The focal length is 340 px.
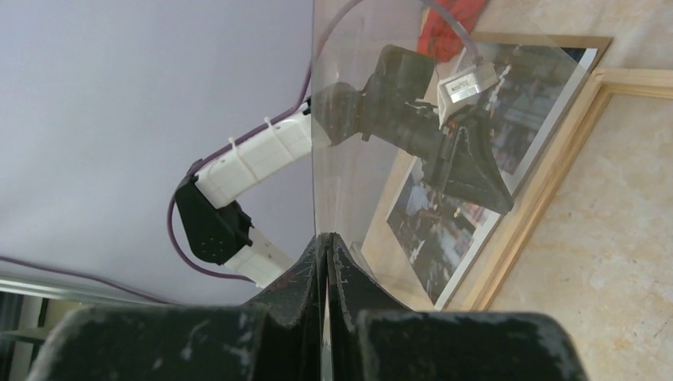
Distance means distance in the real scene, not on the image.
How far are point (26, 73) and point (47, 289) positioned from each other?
0.480 m

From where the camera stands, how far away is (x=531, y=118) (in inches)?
17.55

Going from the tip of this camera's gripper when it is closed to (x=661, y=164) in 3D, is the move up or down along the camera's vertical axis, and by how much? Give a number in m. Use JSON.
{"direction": "up", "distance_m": 0.045}

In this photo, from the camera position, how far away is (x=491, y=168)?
41.6 centimetres

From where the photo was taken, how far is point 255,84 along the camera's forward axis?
771 millimetres

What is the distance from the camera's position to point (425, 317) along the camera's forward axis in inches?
1.31

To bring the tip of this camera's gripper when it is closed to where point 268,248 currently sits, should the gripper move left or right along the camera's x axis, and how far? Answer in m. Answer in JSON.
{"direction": "left", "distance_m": 0.102}

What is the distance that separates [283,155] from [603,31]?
1.331 ft

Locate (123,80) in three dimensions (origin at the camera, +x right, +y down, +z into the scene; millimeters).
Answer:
(-451, -237, 718)

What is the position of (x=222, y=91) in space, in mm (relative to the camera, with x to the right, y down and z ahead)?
(-255, -226, 763)

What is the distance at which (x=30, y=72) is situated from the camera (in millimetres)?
683

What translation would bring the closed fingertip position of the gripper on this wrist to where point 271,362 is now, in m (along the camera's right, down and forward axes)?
(-0.004, -0.001, -0.109)

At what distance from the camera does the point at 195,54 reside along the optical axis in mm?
730

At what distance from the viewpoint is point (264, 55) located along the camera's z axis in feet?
2.484

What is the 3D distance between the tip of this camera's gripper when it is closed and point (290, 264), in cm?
42.4

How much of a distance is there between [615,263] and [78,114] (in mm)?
933

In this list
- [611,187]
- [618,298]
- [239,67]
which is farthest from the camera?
[239,67]

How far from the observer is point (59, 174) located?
749 mm

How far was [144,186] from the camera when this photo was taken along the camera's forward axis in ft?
2.602

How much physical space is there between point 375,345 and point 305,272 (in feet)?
0.222

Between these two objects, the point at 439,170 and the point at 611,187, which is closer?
the point at 611,187

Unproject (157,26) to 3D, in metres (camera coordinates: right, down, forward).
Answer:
(-0.370, -0.343, 0.700)

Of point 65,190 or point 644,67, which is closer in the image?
point 644,67

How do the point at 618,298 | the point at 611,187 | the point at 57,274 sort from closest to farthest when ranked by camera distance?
the point at 618,298 < the point at 611,187 < the point at 57,274

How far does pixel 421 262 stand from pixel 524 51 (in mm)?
364

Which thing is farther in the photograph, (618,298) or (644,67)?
(644,67)

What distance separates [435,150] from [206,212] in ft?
1.005
